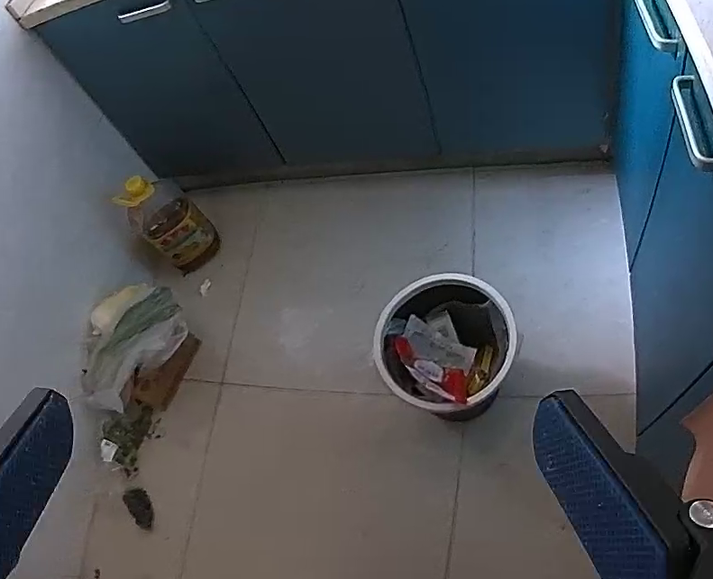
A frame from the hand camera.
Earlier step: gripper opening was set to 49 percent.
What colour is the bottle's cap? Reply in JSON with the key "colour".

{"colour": "yellow"}

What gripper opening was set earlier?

49 percent

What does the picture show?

A tiled floor beside cabinets, with a bin of rubbish, a large bottle, and a pile of bags and scraps by the wall, seen between two gripper fingers.

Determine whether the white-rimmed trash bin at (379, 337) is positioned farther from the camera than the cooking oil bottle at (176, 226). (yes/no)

No.

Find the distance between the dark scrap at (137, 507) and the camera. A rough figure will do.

The camera is 118 centimeters from the dark scrap at (137, 507).

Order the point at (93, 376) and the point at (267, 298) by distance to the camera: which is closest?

The nearer one is the point at (93, 376).

